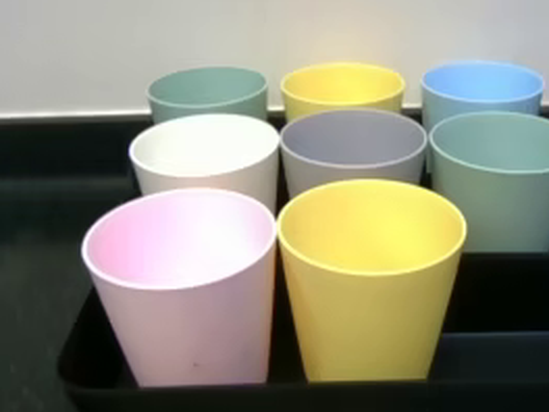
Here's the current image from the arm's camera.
Which direction, right or left in the image, do you nudge the sage-green cup at <506, 152> to move it nearer the pale pink cup at <179, 246>?
left
Pushing the pale pink cup at <179, 246> in a straight line until it touches the sage-green cup at <506, 152>: which way does the pale pink cup at <179, 246> travel in the camera's view, right or left?
right
